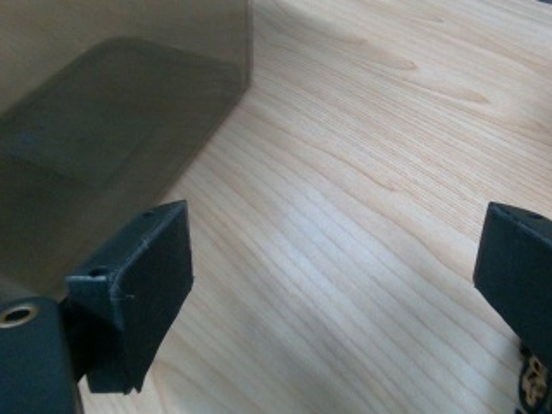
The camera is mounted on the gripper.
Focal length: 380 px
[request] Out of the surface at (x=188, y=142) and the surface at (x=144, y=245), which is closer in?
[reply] The surface at (x=144, y=245).
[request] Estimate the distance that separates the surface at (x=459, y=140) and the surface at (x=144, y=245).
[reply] About 7.3 inches.
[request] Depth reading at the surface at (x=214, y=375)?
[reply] About 5.5 inches.
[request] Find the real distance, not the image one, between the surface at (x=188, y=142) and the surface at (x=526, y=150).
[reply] About 7.2 inches.
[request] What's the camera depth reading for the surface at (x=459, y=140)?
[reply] About 7.9 inches.
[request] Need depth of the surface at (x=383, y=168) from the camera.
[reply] About 7.6 inches.
